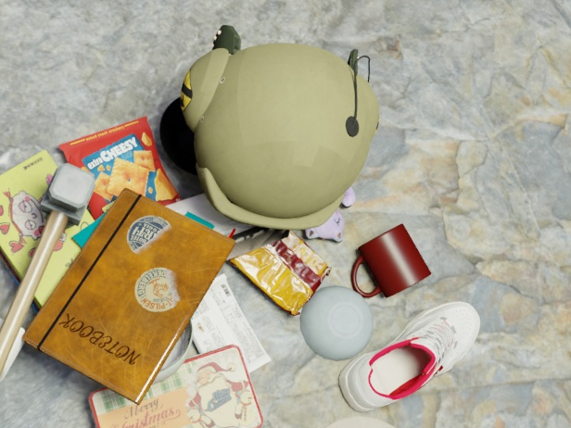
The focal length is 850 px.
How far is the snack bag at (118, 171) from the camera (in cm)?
116.0
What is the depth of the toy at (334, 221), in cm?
122.7
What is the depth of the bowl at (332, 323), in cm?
118.1
